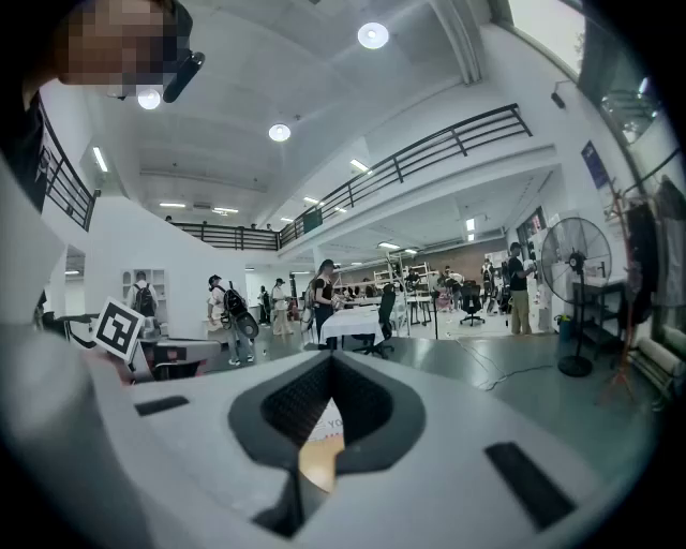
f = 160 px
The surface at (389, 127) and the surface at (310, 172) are 2.66m apart.
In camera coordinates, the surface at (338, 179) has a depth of 5.78m.
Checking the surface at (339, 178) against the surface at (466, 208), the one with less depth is the surface at (466, 208).
